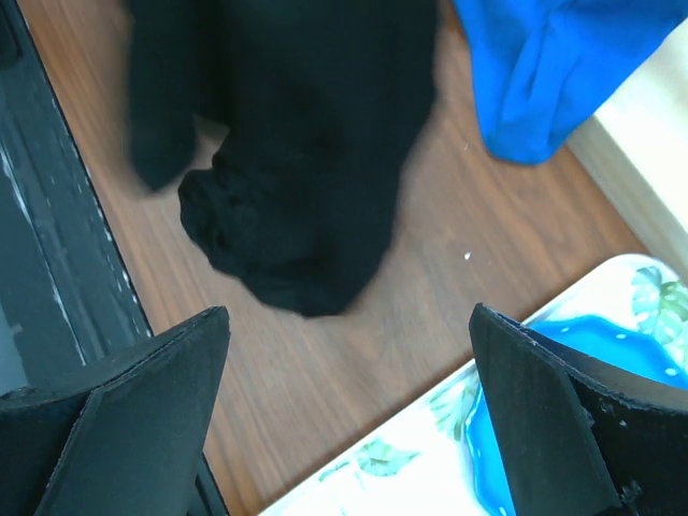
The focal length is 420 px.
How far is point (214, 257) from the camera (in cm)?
36.7
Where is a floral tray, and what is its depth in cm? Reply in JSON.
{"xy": [410, 468], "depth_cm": 34.9}
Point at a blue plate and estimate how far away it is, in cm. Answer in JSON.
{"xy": [634, 352], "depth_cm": 34.5}
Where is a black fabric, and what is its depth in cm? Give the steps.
Pixel: (304, 225)
Edge pixels: (132, 158), (405, 158)
Apparent span = 405 − 132 = 273 px
Actual span ≈ 24.8 cm
Depth = focal length × actual span ÷ apparent span = 420 × 24.8 ÷ 273 = 38.2 cm
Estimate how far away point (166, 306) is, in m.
0.379
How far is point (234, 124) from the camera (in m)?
0.371
